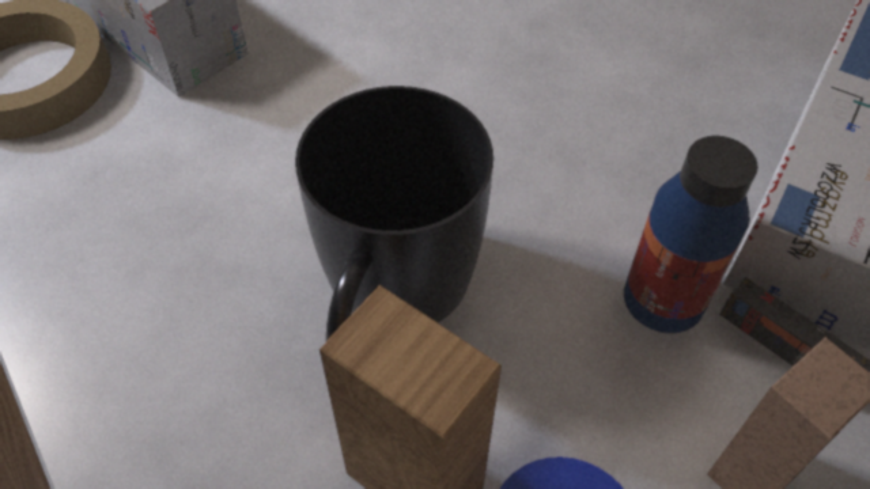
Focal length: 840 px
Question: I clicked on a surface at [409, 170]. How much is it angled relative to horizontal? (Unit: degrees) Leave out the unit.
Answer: 85

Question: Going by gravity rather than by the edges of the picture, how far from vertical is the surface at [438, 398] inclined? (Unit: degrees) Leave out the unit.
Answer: 90

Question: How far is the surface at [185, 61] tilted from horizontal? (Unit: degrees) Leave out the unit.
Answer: 90

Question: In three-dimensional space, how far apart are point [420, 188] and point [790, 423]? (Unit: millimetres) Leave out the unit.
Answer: 223

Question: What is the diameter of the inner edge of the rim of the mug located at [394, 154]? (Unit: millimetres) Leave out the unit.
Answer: 86

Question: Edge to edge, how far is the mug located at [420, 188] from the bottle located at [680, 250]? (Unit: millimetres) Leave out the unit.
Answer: 76

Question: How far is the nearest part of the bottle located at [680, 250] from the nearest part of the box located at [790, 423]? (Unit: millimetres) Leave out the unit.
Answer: 60

